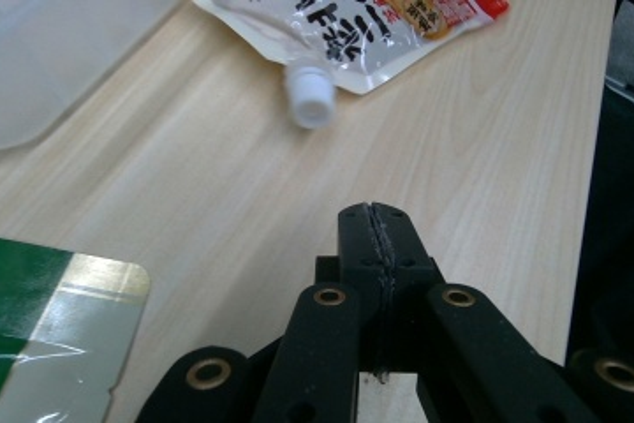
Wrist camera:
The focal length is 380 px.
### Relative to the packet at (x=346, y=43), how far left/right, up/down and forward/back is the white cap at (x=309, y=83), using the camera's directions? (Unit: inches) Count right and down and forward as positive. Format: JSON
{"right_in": -1, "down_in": 1, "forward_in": -1}

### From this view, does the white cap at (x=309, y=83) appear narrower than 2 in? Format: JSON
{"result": true}

